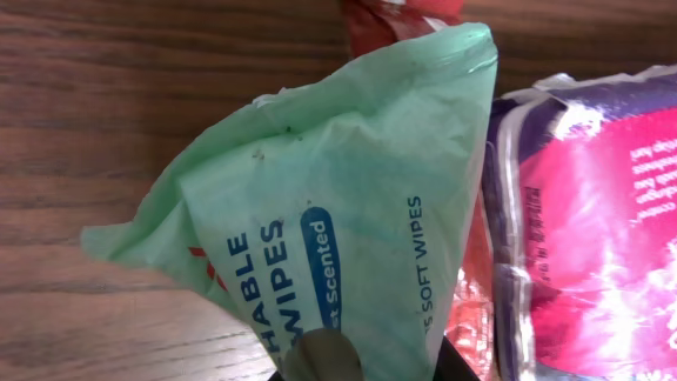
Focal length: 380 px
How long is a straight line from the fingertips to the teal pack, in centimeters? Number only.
4.7
